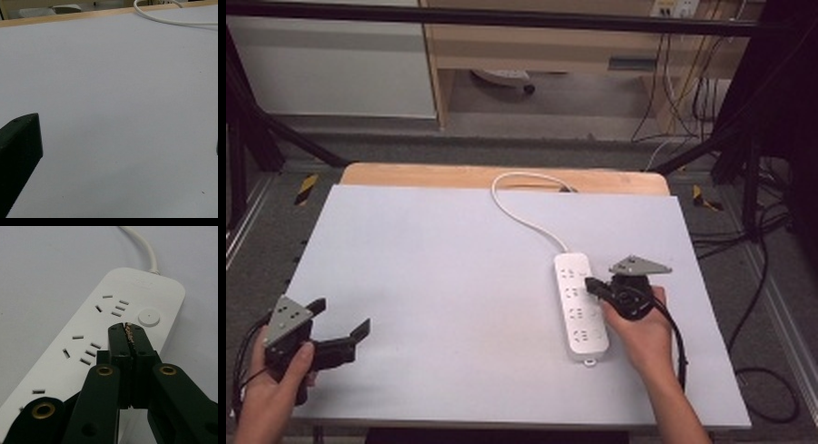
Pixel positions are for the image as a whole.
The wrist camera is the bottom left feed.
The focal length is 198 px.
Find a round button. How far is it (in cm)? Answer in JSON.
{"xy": [148, 318], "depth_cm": 13.6}
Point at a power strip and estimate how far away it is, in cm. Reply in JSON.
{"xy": [97, 344], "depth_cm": 12.9}
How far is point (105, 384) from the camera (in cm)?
6.6
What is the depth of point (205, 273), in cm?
20.7
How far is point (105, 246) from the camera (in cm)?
25.2
